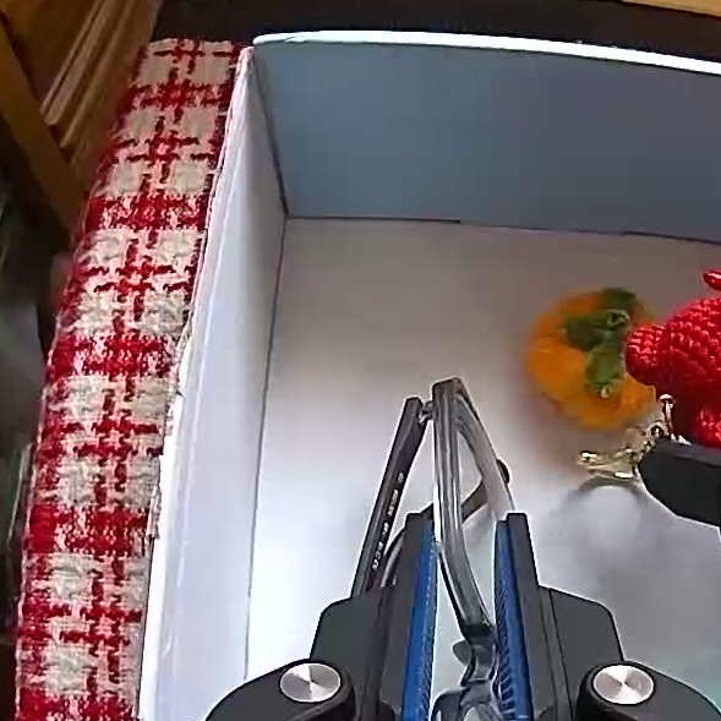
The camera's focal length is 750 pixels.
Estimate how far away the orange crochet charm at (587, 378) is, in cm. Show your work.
Real size ≈ 3.6 cm
Edge pixels: (585, 291), (589, 431)
Apparent size = sqrt((589 - 585)^2 + (431 - 291)^2) = 140 px
Depth = focal length * real size / apparent size = 750 * 3.6 / 140 = 19.3 cm
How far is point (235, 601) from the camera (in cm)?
15.2
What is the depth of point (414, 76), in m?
0.16
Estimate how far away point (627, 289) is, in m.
0.19
